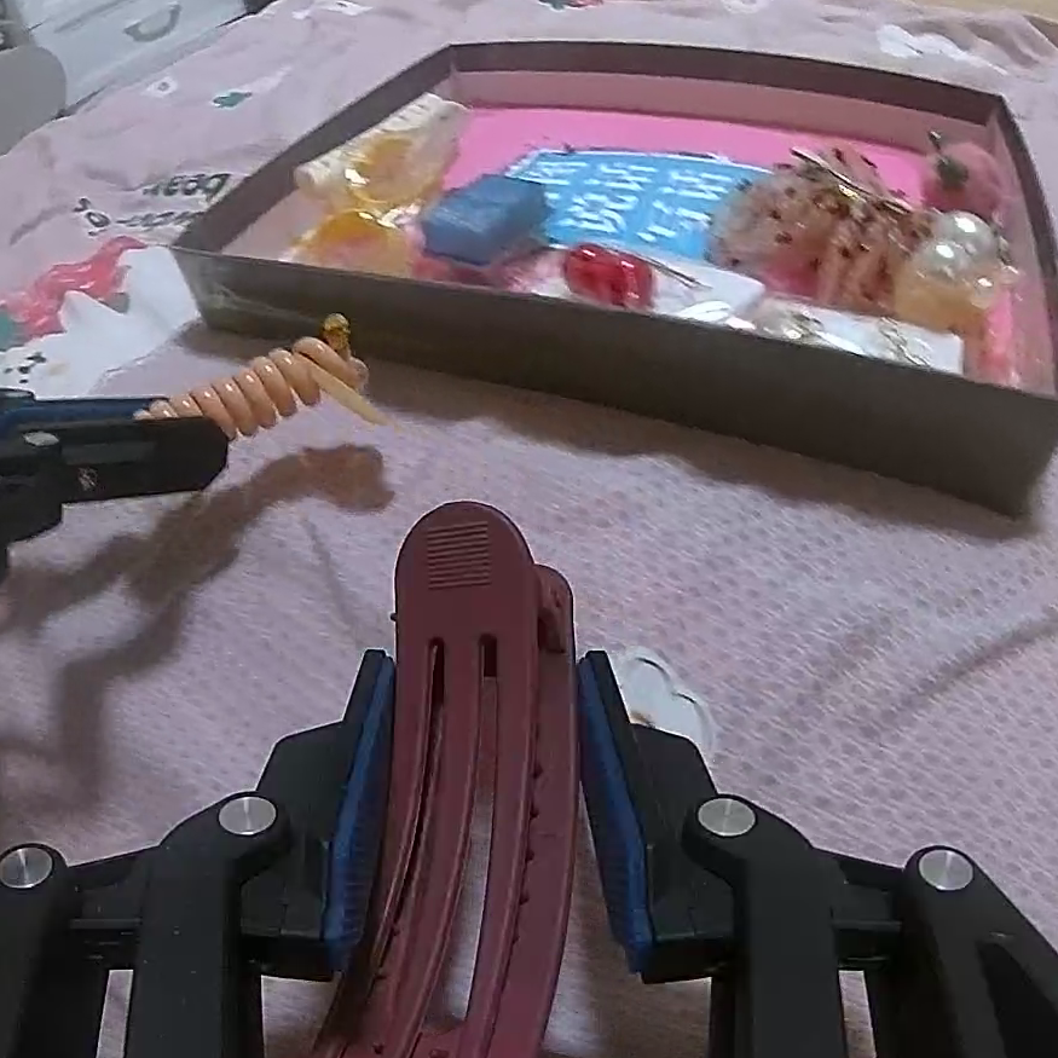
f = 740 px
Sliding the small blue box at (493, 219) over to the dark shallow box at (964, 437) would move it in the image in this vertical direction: down.
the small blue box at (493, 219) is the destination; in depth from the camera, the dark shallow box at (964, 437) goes farther
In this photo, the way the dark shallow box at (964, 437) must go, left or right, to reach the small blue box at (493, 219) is left.
